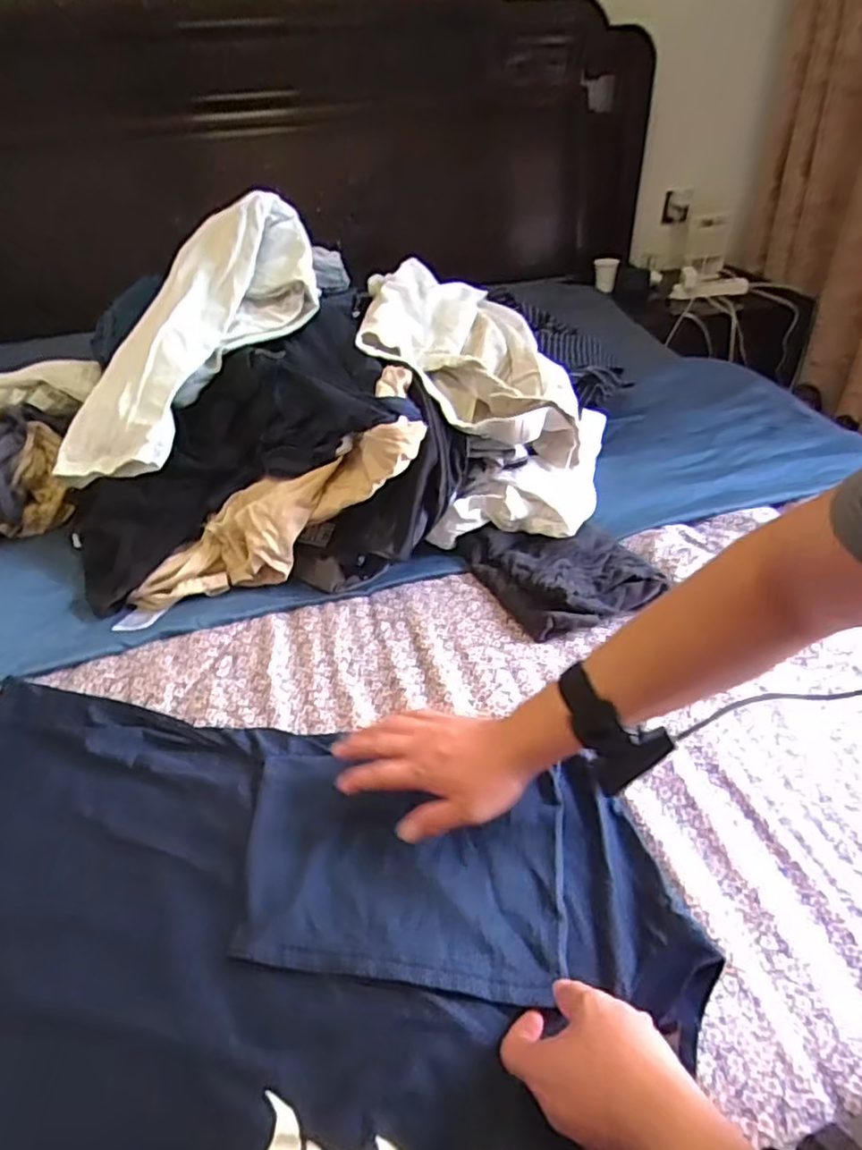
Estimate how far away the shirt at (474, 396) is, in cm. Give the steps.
Edges: (412, 257), (512, 532)
True size ≈ 36.6 cm
Size in pixels = √((512 - 412)² + (532 - 257)²) = 293 px
Focal length ≈ 660 px
Depth = focal length · true size / size in pixels = 660 · 36.6 / 293 = 82.4 cm
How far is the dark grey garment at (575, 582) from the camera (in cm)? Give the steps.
Edges: (456, 548), (668, 586)
True size ≈ 25.5 cm
Size in pixels = √((668 - 456)² + (586 - 548)²) = 215 px
Depth = focal length · true size / size in pixels = 660 · 25.5 / 215 = 78.3 cm
